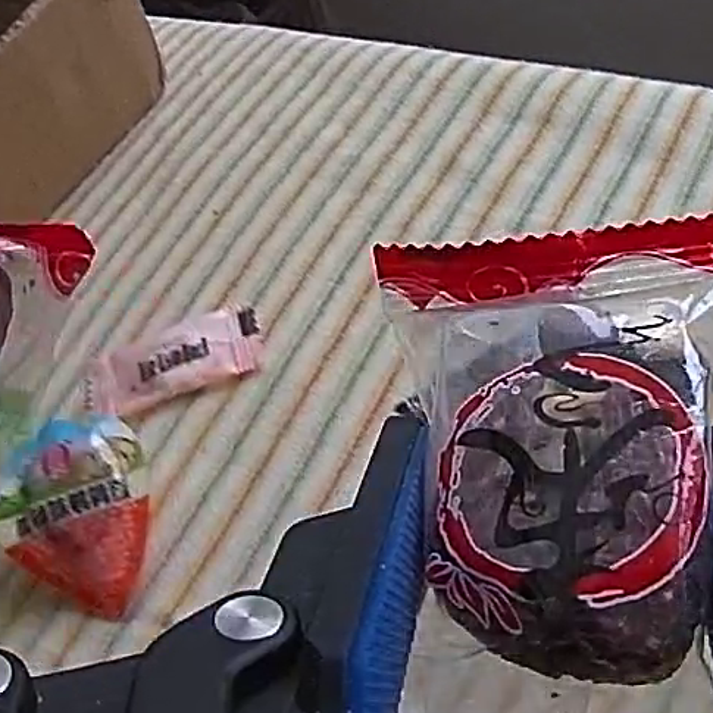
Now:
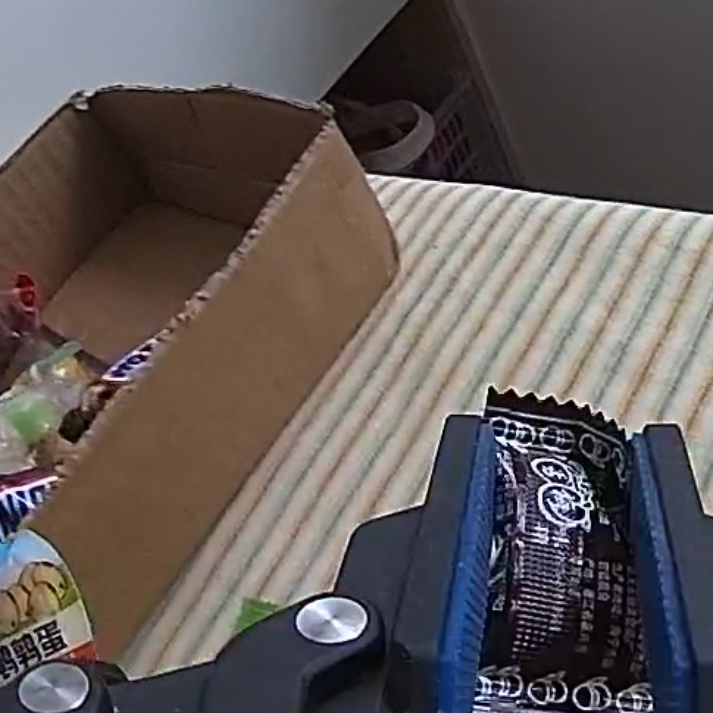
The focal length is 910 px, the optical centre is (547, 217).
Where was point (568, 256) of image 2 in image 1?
[318, 82]
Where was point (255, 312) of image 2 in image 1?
[12, 103]
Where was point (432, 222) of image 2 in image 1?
[201, 53]
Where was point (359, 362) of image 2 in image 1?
[113, 173]
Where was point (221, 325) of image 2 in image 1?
out of view
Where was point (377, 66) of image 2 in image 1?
out of view
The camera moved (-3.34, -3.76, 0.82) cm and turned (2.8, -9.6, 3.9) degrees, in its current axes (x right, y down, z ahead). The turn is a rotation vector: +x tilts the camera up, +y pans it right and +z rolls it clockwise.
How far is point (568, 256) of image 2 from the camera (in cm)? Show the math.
Same point in image 1: (318, 82)
Lens distortion: small
Corrected for the turn = (318, 82) rotated by (-2.8, 9.6, -3.9) degrees = (469, 141)
Parallax in y = 141 − 256 = -115 px
Pixels from centre = 141 − 217 = -76 px
Depth = (focal length × move down − pixels from centre × move ahead) ÷ parallax = (910 × (-3.76) − (-76) × 0.82) ÷ (-115) = (-3421.6 − (-62.32)) ÷ (-115) = -3359.28 ÷ (-115) = 29.2 cm
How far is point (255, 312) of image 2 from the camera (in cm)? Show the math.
Same point in image 1: (12, 103)
Lens distortion: too large to triangulate
Depth ≈ 23.9 cm
